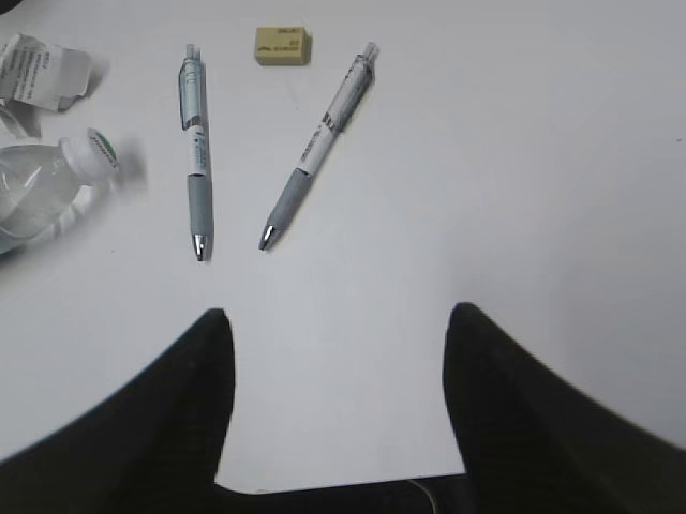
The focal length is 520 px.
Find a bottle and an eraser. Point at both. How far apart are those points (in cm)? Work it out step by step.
Bottle: at (41, 177), depth ≈ 31.5 cm
Eraser: at (280, 45), depth ≈ 33.5 cm
Difference in the image plane ≈ 16.4 cm
Depth difference = 33.5 − 31.5 = 2.0 cm
Total distance = √(difference in the image plane² + depth difference²) = √(16.4² + 2.0²) = 16.5 cm
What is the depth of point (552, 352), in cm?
28.1
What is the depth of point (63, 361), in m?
0.33
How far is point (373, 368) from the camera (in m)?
0.30
